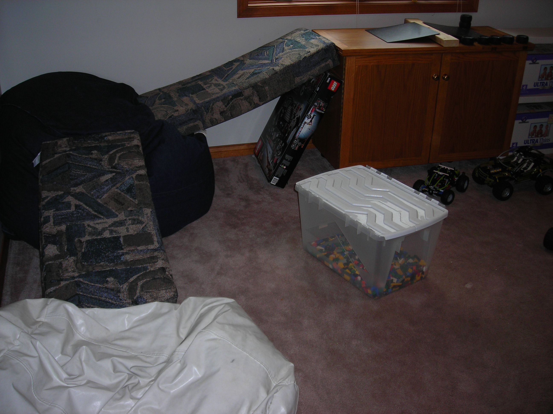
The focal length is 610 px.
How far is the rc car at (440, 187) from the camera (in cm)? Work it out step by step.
Edge pixels: (427, 170), (466, 190)
True size ≈ 20.2 cm
Apparent size = √((466 - 427)² + (190 - 170)²) = 44 px
Distance from the camera = focal length · true size / apparent size = 610 · 20.2 / 44 = 280.0 cm
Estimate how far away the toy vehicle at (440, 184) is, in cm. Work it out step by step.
Edge pixels: (427, 170), (466, 189)
True size ≈ 20.3 cm
Apparent size = √((466 - 427)² + (189 - 170)²) = 43 px
Distance from the camera = focal length · true size / apparent size = 610 · 20.3 / 43 = 288.0 cm
